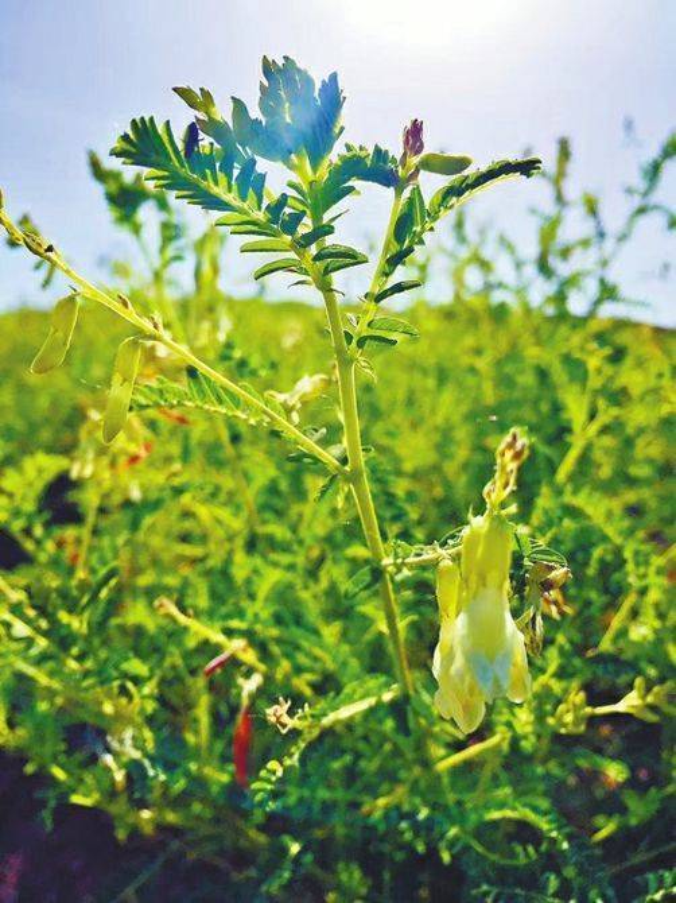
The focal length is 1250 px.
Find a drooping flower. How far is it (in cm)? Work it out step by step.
Position in the image: (478, 627)
Edges: (473, 729), (486, 514)
Size in the image = sqrt((486 - 473)^2 + (729 - 514)^2) = 215 px
True size: about 2.6 cm
Depth = focal length * true size / size in the image = 1250 * 2.6 / 215 = 15.1 cm
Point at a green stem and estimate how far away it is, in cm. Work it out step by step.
Position in the image: (364, 483)
Edges: (327, 285), (404, 693)
Size in the image = sqrt((404 - 327)^2 + (693 - 285)^2) = 415 px
True size: about 5.5 cm
Depth = focal length * true size / size in the image = 1250 * 5.5 / 415 = 16.6 cm
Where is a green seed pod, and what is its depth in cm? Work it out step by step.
Position in the image: (121, 387)
Edges: (107, 444), (133, 336)
Size in the image = sqrt((133 - 107)^2 + (444 - 336)^2) = 111 px
True size: about 1.4 cm
Depth = focal length * true size / size in the image = 1250 * 1.4 / 111 = 15.8 cm
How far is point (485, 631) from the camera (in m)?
0.149
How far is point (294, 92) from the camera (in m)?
0.149
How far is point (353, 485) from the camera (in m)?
0.168
